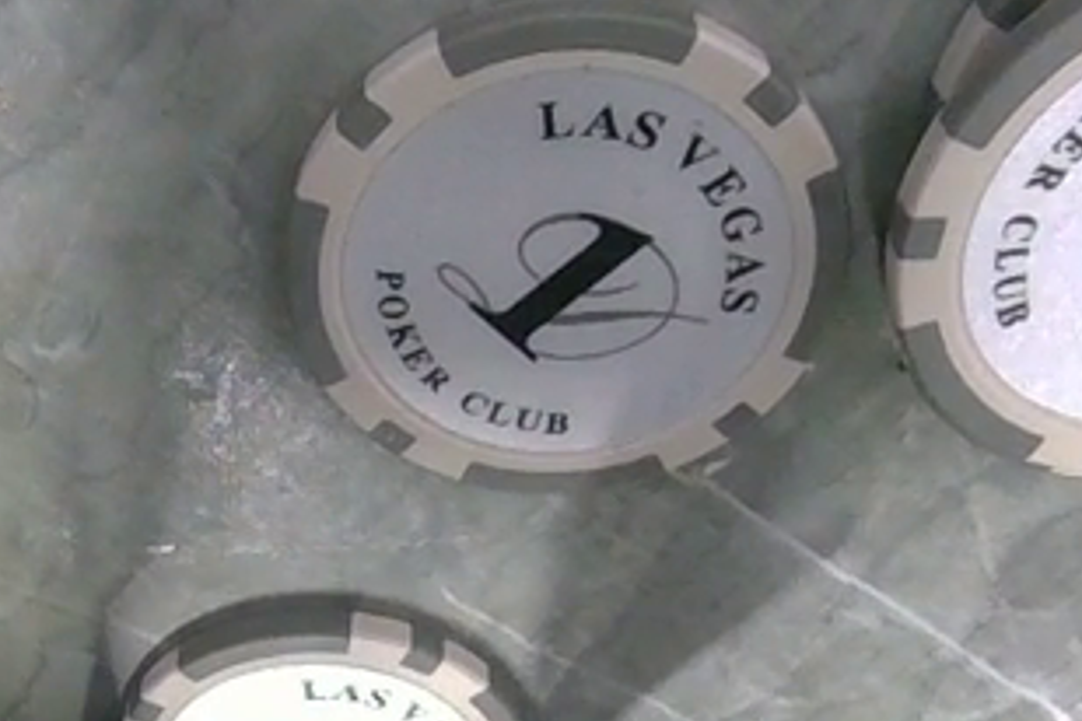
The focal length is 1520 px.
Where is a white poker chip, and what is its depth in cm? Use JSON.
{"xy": [569, 190], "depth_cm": 10.4}
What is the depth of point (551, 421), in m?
0.12
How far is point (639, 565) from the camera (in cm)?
13.2
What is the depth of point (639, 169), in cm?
10.3
